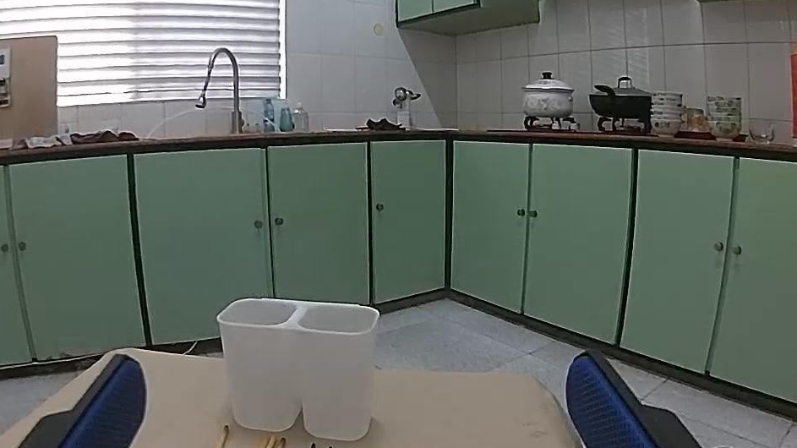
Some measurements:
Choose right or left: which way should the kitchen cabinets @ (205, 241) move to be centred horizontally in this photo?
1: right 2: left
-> 1
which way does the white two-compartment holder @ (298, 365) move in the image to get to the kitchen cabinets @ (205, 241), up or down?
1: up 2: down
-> 1
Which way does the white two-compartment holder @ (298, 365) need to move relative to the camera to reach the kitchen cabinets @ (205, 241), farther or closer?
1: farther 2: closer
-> 1
